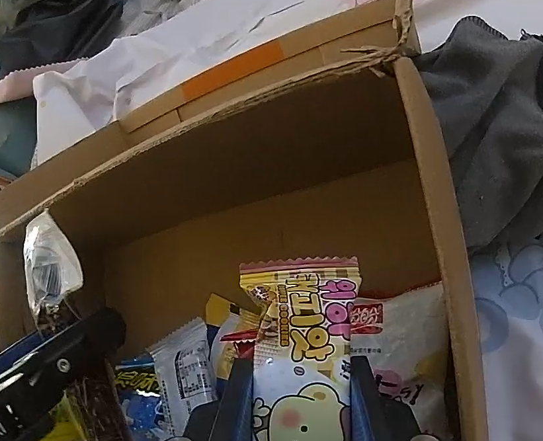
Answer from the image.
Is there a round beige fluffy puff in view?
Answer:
No.
